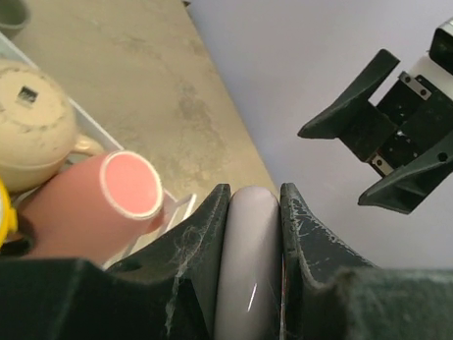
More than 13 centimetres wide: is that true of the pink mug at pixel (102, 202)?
no

